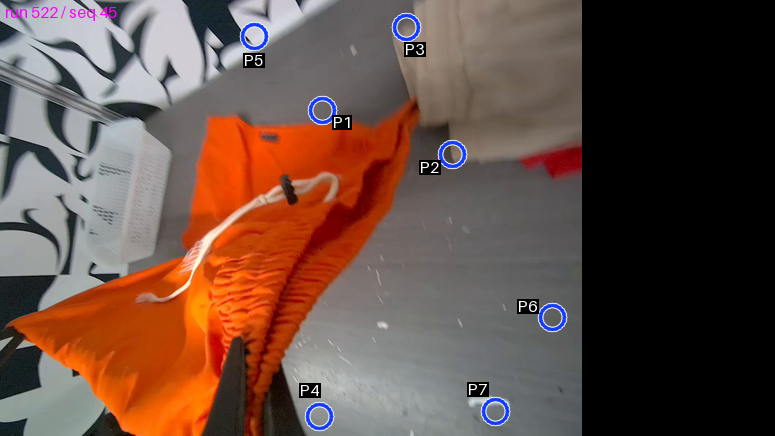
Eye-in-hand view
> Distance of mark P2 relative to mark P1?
7.8 inches
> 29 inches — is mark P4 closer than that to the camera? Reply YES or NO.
YES
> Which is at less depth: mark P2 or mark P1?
mark P2
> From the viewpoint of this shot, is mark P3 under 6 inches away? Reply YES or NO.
NO
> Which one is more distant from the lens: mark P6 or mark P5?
mark P5
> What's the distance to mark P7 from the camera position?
10.6 inches
